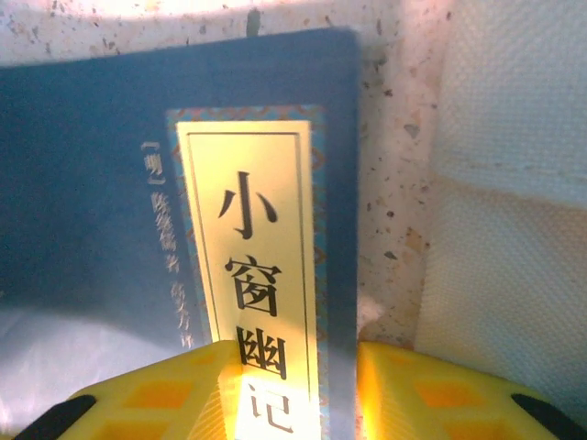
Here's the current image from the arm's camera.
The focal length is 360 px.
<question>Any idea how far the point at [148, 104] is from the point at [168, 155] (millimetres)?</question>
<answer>11 mm</answer>
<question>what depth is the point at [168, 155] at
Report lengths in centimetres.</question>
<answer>8.0 cm</answer>
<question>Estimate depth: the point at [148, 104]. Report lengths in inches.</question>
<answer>3.1 in</answer>
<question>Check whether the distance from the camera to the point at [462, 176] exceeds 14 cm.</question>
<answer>No</answer>
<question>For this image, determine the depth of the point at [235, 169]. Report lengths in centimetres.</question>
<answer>7.4 cm</answer>
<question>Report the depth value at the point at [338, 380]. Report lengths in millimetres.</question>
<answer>88 mm</answer>
